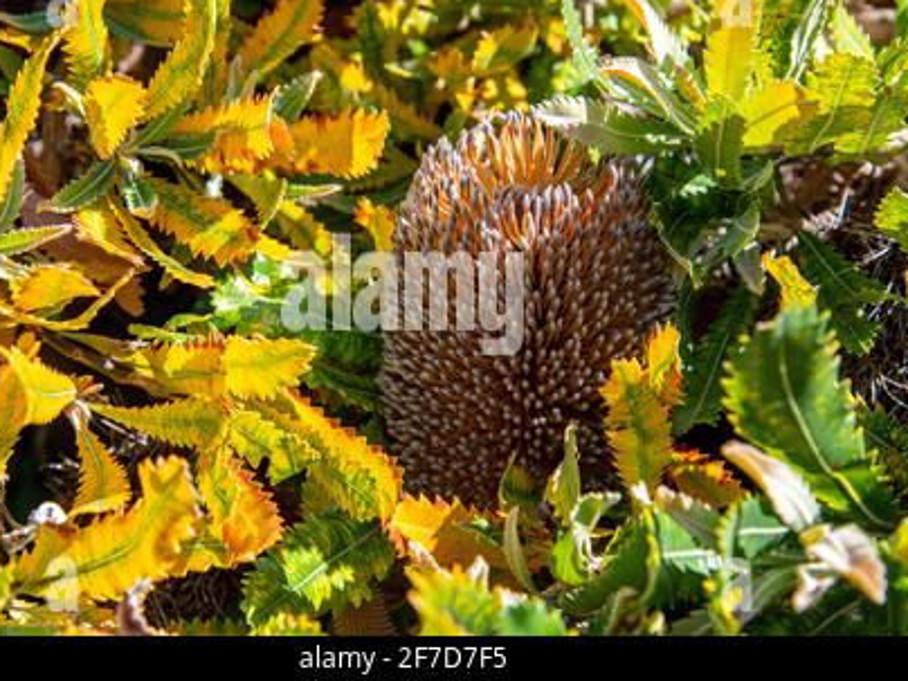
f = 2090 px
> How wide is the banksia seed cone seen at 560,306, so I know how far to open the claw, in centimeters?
7.3 centimeters.
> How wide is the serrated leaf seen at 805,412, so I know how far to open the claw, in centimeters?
2.6 centimeters.
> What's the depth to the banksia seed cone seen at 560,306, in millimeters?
592 millimeters.
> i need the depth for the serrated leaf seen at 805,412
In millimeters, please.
487 millimeters.
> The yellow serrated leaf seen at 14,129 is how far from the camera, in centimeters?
59.3 centimeters.
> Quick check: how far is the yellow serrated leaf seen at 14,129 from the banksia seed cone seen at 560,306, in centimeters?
16.3 centimeters.
